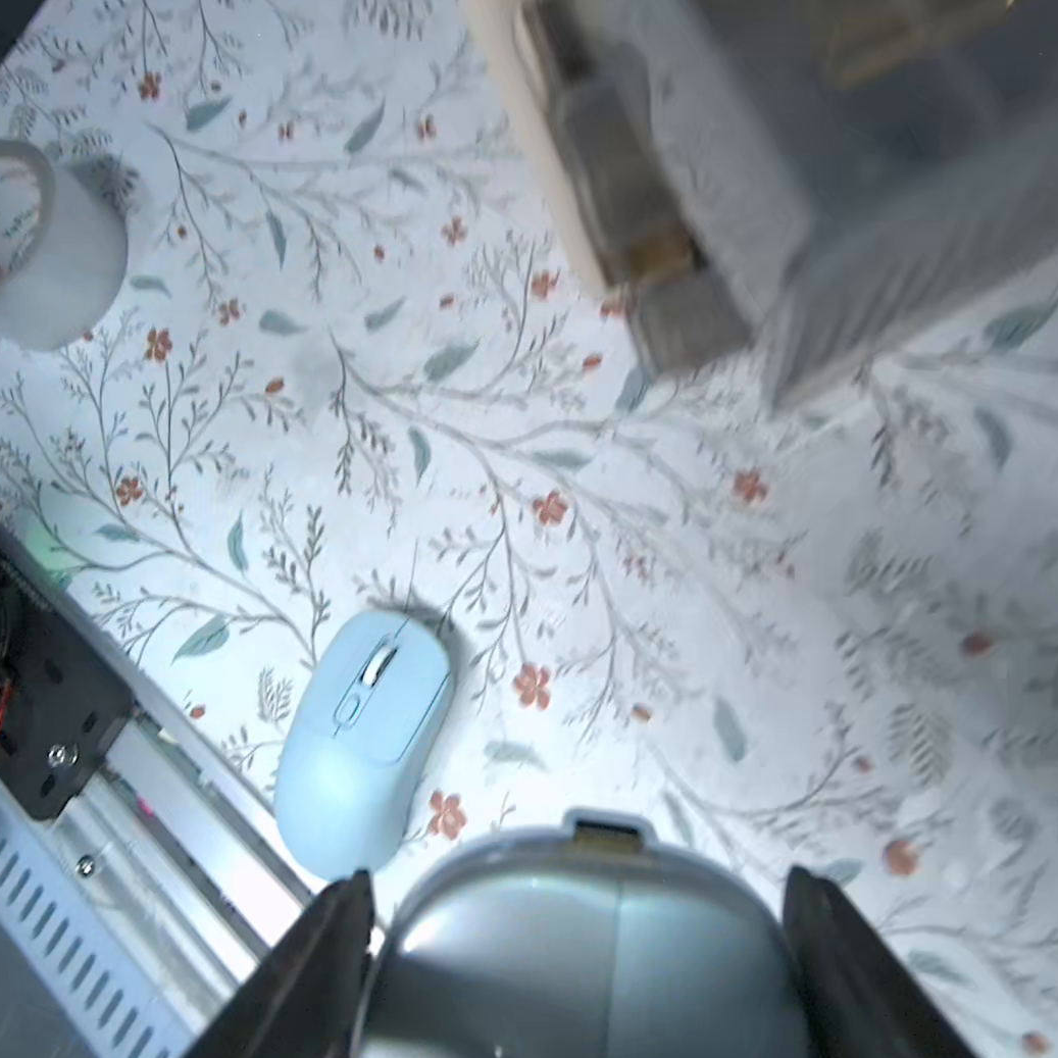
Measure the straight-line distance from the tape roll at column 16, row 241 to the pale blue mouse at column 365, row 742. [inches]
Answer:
13.5 inches
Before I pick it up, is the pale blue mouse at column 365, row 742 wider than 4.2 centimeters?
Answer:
Yes
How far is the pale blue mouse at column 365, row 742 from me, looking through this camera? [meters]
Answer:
0.276 meters
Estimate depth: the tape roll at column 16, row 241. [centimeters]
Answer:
38.4 centimeters
